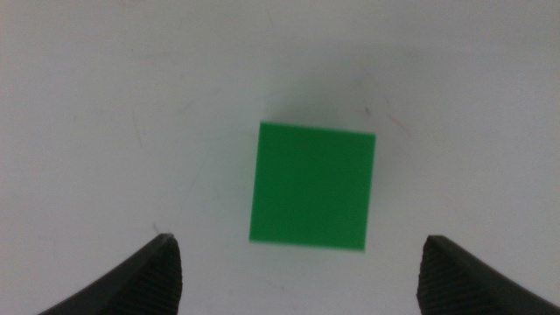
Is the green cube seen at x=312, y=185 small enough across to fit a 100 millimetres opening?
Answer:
Yes.
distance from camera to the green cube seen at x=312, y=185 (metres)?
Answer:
About 0.167 metres.
